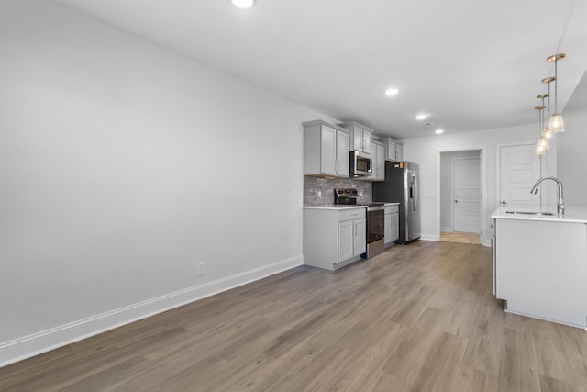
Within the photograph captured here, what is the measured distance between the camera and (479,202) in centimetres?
739

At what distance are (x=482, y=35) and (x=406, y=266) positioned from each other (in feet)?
9.95

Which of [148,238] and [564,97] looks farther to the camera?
[564,97]

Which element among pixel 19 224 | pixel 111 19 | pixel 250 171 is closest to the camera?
pixel 19 224

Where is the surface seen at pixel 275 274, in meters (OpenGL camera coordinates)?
(-0.24, -1.06, -3.78)

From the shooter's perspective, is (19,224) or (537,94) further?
(537,94)

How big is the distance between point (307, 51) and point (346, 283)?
2610 mm

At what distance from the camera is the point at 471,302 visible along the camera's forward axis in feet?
9.27

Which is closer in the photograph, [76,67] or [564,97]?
[76,67]

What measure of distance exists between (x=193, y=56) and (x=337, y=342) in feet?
9.55

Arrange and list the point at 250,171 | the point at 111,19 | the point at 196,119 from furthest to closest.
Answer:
the point at 250,171 → the point at 196,119 → the point at 111,19

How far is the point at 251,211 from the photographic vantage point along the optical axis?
347 centimetres

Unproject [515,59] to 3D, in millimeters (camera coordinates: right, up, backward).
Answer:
(2189, 1345, -2732)

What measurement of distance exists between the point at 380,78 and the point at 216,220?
2.48 m

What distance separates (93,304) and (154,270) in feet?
1.66

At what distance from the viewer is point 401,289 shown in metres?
3.19

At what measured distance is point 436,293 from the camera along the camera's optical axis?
10.1 feet

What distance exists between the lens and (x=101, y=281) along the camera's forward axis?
7.26 feet

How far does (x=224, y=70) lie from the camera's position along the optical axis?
3072mm

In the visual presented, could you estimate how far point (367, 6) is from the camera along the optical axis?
2.00 metres

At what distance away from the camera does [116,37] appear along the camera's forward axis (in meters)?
2.30

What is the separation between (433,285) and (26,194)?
393cm

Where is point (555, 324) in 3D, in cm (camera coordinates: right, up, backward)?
(222, -109, -236)
